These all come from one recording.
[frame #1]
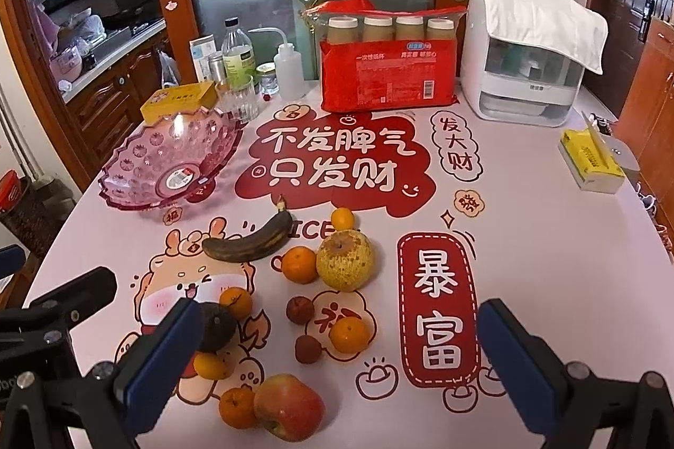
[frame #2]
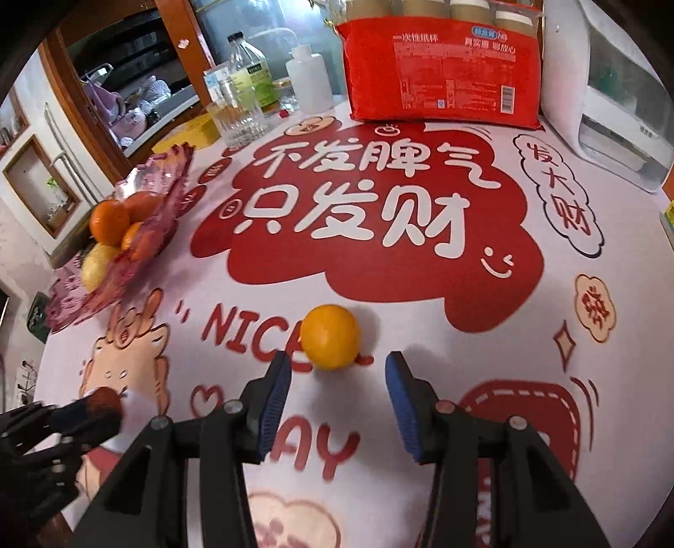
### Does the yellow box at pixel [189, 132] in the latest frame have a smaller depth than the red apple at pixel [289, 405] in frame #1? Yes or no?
No

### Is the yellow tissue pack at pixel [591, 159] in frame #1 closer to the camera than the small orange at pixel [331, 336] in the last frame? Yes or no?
No

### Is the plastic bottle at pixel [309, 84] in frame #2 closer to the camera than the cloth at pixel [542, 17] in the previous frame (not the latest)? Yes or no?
Yes

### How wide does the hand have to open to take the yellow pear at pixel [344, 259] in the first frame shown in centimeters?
7

